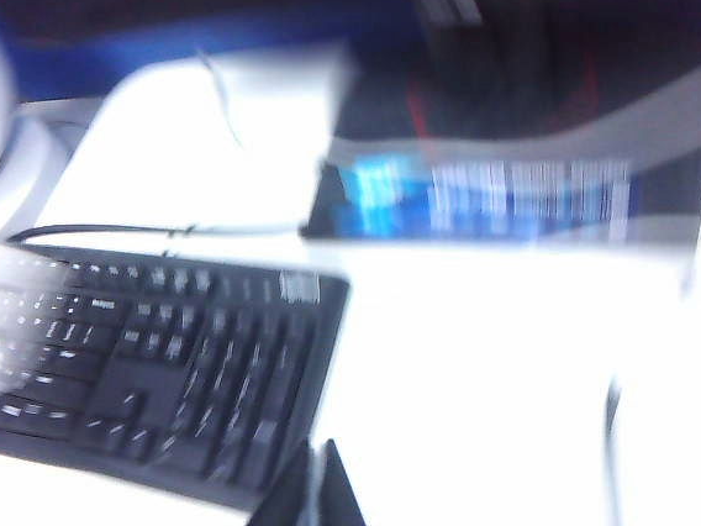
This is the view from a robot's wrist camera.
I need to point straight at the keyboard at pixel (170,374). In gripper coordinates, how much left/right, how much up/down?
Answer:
left: 11.7 cm, then down: 17.7 cm
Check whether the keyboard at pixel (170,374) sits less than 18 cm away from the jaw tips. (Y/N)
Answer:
N
